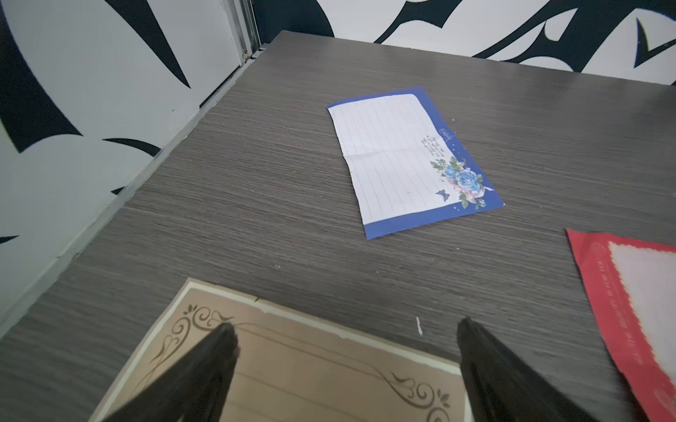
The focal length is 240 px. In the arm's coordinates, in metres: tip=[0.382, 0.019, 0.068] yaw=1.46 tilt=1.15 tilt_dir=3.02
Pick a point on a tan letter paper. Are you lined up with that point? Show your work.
Tan letter paper: pixel (310, 377)
Spot straight below the gripper: (341, 354)
Offset right in the picture ≈ -0.016 m
Offset up in the picture ≈ -0.010 m
Picture right, in the arm's axes = (cos(yaw), sin(yaw)) = (cos(1.46), sin(1.46)) = (0.111, 0.994)
Picture up, in the arm's axes = (-sin(yaw), cos(yaw)) = (-0.994, 0.111)
Move = offset right × picture right + offset up × picture up = -0.016 × (0.111, 0.994) + (-0.010) × (-0.994, 0.111) = (0.008, -0.017) m
Target = tip + move = (0.382, 0.019) + (0.008, -0.017) = (0.390, 0.002) m
Length of the move = √(0.008² + (-0.017)²) = 0.019 m
Lined up (within 0.02 m)? 0.019 < 0.02, so yes
